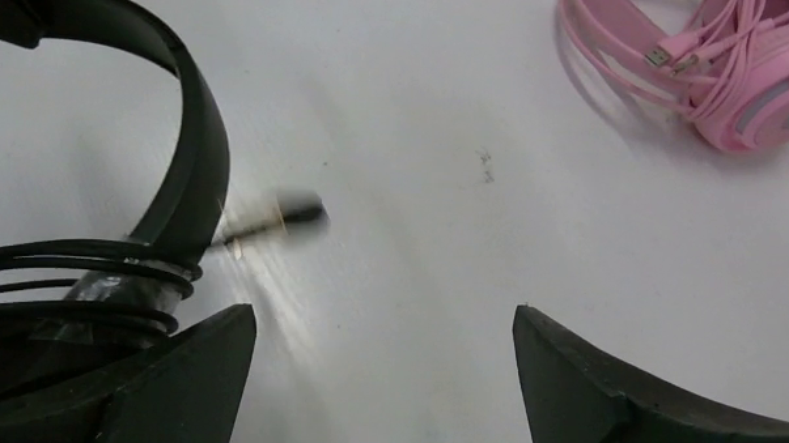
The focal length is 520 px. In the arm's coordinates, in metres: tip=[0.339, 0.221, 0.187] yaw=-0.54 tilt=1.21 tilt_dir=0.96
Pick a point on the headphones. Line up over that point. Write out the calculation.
Headphones: at (732, 73)
Where the gripper would land: (336, 375)
Gap right in the image ≈ 0.246 m
Gap up in the image ≈ 0.195 m
Image right, in the arm's axes = (cos(yaw), sin(yaw)) = (cos(-0.54), sin(-0.54)) = (0.858, -0.514)
Image up, in the arm's axes = (-sin(yaw), cos(yaw)) = (0.514, 0.858)
Move = gap right * image right + gap up * image up = 0.246 * (0.858, -0.514) + 0.195 * (0.514, 0.858) = (0.311, 0.041) m
New position = tip + move = (0.339, 0.221) + (0.311, 0.041) = (0.650, 0.262) m
Length of the move = sqrt(0.311^2 + 0.041^2) = 0.314 m
Lined up before moving (within 0.02 m)? 0.314 >= 0.02, so no
